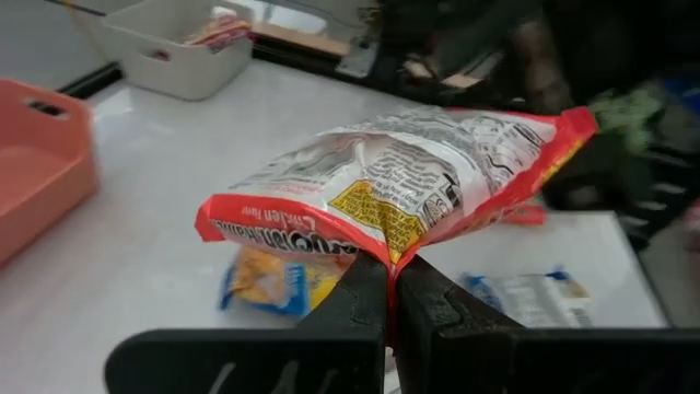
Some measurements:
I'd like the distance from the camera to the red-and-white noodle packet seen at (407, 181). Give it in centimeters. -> 10.3 centimeters
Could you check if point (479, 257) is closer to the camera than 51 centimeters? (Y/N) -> Y
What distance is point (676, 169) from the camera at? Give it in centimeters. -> 58.7 centimeters
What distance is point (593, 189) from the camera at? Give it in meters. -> 0.194 meters
